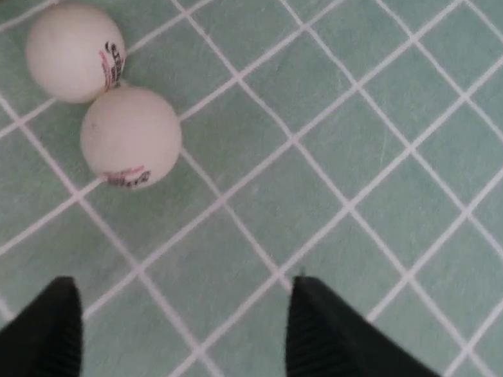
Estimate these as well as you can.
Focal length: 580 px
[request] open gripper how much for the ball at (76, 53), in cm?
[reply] 4.0 cm
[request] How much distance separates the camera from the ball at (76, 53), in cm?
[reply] 22.3 cm
